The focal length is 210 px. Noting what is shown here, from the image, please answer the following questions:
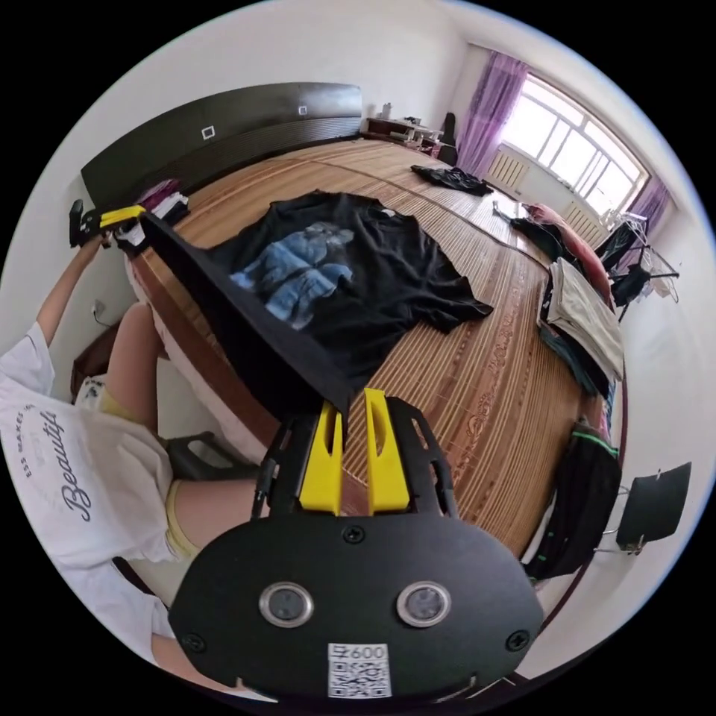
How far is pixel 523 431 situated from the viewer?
364 mm

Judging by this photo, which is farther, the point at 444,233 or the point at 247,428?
the point at 444,233

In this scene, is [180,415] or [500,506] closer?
[500,506]

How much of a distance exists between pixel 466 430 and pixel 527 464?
191 mm

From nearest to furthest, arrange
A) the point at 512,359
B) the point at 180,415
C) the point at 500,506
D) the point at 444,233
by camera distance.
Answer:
the point at 500,506 → the point at 512,359 → the point at 444,233 → the point at 180,415

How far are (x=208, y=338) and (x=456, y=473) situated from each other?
57.7cm

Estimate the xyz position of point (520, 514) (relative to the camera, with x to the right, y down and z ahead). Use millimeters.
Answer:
(355, 319, 299)

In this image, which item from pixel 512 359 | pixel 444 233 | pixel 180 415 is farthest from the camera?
pixel 180 415

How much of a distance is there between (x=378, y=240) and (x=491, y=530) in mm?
767

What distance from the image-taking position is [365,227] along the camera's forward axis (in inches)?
22.32

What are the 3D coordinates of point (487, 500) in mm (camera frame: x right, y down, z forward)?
(252, 254, 307)

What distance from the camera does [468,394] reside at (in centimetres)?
39.3

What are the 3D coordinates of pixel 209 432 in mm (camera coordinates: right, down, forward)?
(-686, 302, 806)

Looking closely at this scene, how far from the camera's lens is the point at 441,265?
545 millimetres

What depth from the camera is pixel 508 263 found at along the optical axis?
1.904 ft

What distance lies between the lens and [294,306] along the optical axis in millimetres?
439

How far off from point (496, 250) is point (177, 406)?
161.7 centimetres

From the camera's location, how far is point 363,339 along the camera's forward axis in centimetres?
43.9

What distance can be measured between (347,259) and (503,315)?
17.70 inches

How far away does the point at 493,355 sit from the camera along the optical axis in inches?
16.90

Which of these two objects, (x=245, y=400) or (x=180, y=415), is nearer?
(x=245, y=400)

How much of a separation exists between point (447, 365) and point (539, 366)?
0.294 metres

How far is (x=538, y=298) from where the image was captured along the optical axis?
1.721 ft
